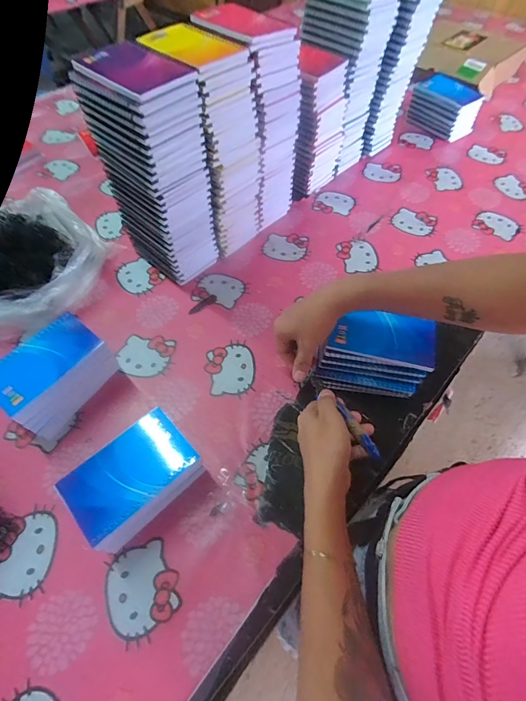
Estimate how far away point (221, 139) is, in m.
0.53
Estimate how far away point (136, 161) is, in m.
0.49
